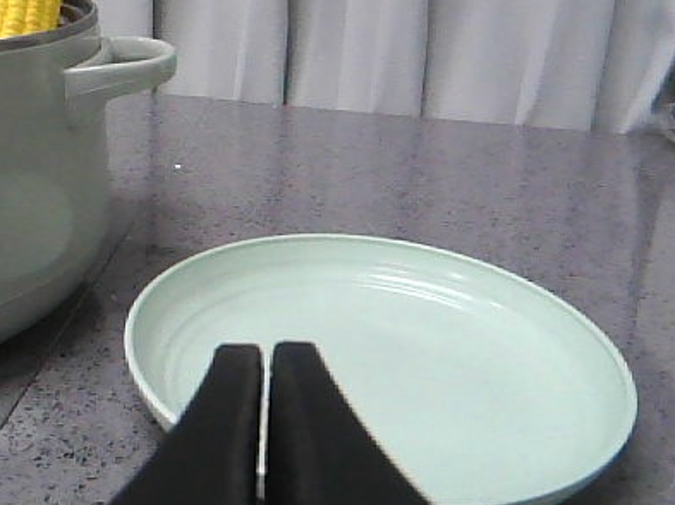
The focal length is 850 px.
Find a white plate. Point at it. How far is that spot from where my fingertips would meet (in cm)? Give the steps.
Where the fingertips would meet: pixel (269, 406), depth ≈ 12.0 cm
White plate: pixel (493, 392), depth ≈ 34.4 cm
Forward = object depth − fingertip depth = 34.4 − 12.0 = 22.4 cm
Right of the fingertips ≈ 9.1 cm
Down from the fingertips ≈ 5.0 cm
Distance = √(forward² + right² + down²) = √(22.4² + 9.1² + 5.0²) = 24.7 cm
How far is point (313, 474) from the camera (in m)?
0.08
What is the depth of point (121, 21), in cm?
78.2
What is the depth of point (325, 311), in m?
0.40
